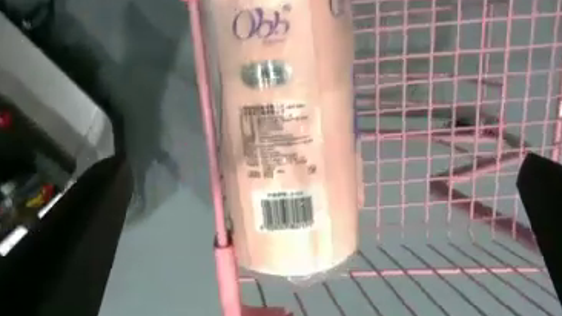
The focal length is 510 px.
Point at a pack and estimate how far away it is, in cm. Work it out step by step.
Pixel: (271, 97)
Endpoints: (222, 111), (352, 98)
Span in pixels = sqrt((352 - 222)^2 + (111 - 98)^2) = 131 px
True span: about 7.4 cm
Depth = focal length * true span / span in pixels = 510 * 7.4 / 131 = 28.8 cm
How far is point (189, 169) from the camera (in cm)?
94.2
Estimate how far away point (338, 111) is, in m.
0.286
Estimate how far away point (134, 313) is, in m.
1.062
